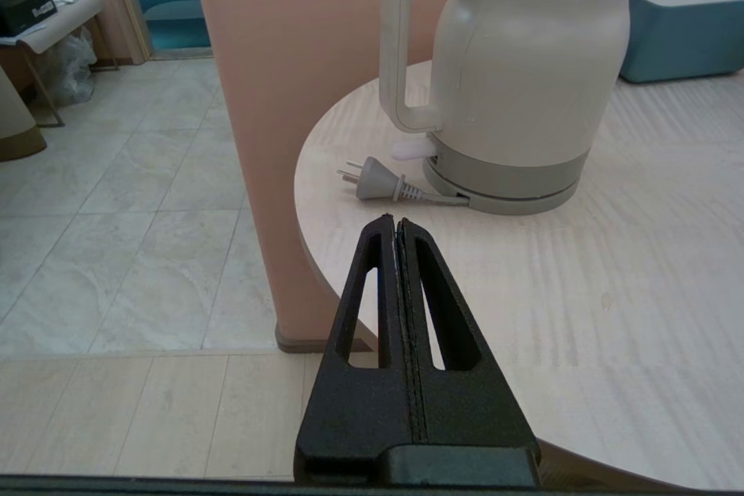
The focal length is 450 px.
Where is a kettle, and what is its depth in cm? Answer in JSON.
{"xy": [528, 52], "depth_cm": 30.7}
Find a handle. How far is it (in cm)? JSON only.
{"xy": [417, 119], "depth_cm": 36.6}
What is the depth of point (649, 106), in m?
0.533
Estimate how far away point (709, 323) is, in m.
0.302
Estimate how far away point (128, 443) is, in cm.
104.5
